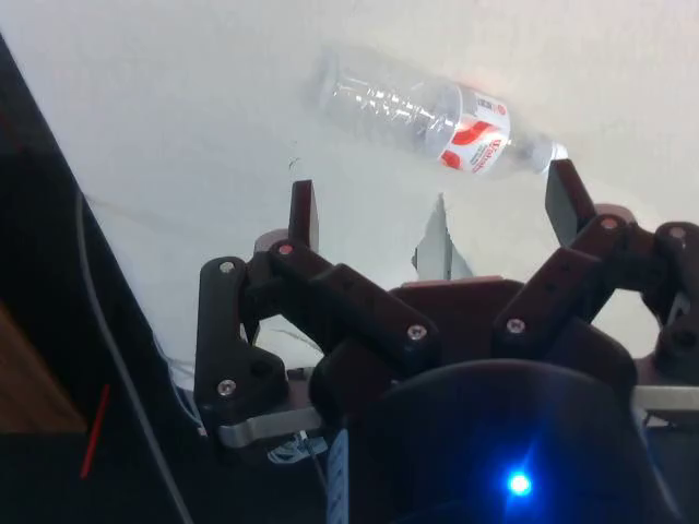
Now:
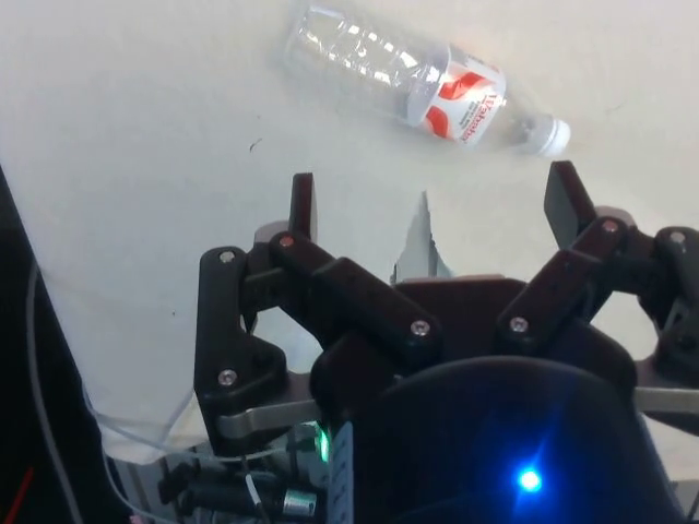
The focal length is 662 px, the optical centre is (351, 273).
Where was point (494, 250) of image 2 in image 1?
[501, 236]
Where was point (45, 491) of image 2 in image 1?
[121, 405]
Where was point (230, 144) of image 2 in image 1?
[273, 163]
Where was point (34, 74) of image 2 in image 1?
[103, 116]
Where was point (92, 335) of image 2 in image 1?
[161, 304]
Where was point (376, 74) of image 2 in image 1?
[398, 110]
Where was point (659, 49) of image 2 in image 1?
[649, 81]
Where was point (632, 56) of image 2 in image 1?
[626, 86]
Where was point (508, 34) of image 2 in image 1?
[514, 73]
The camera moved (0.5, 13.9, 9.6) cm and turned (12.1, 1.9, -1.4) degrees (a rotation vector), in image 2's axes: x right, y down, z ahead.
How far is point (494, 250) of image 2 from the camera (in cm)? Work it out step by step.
In image 1: (501, 236)
Lens distortion: small
Without the rotation = (501, 236) rotated by (-12.1, -1.9, 1.4) degrees = (479, 380)
Disparity in y = 380 - 250 = 130 px
Pixels from centre = 380 - 273 = 107 px
Depth = (focal length * move down - pixels from centre * move ahead) / disparity = (662 * 13.9 - 107 * 9.6) / 130 = (9201.8 - 1027.2) / 130 = 8174.6 / 130 = 62.9 cm
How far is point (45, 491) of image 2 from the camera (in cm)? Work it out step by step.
In image 1: (121, 405)
Lens distortion: small
Without the rotation = (121, 405) rotated by (-12.1, -1.9, 1.4) degrees = (74, 555)
Disparity in y = 555 - 491 = 64 px
Pixels from centre = 555 - 273 = 282 px
Depth = (focal length * move down - pixels from centre * move ahead) / disparity = (662 * 13.9 - 282 * 9.6) / 64 = (9201.8 - 2707.2) / 64 = 6494.6 / 64 = 101.5 cm
